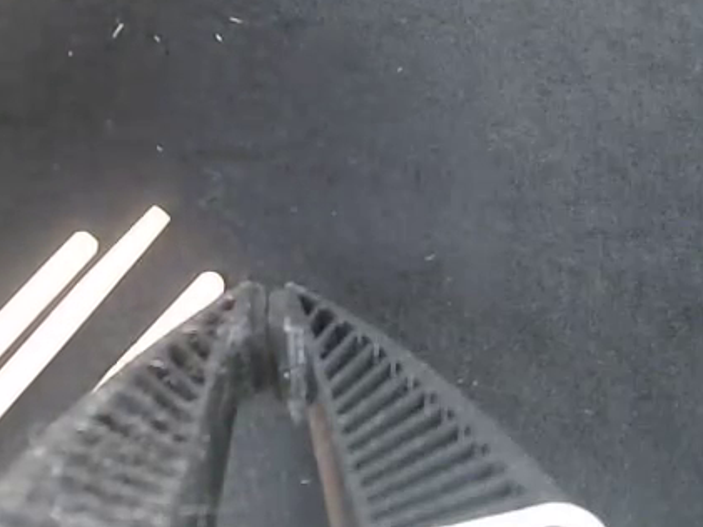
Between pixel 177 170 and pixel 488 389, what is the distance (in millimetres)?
81

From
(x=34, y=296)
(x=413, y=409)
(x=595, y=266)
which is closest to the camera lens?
(x=413, y=409)

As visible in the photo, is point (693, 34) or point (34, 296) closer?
point (34, 296)

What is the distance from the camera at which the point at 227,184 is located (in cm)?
16.2

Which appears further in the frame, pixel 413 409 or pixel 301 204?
pixel 301 204

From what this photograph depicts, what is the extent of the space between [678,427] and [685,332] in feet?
0.069

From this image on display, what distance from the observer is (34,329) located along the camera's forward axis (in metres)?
0.149

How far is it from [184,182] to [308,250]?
0.099 feet

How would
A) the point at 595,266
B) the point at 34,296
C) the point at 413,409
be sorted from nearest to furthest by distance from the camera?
the point at 413,409, the point at 34,296, the point at 595,266

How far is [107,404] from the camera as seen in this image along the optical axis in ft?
0.326

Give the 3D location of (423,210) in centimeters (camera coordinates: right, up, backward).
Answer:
(1.6, 1.2, -16.9)

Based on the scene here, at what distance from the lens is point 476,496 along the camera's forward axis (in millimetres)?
88

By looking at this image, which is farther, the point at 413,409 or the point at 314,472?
the point at 314,472

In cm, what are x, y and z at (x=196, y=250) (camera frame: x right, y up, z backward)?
(-3.3, 0.3, -15.8)

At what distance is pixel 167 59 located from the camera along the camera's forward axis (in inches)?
6.53

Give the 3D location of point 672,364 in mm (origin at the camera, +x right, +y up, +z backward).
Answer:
(70, -22, -171)

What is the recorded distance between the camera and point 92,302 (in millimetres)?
152

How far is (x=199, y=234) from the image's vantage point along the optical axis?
15.9 centimetres

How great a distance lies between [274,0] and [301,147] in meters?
0.037

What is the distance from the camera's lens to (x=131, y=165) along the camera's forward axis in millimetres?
160

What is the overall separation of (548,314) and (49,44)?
12.4 centimetres

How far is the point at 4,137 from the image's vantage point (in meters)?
0.156

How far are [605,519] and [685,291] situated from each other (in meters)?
0.054
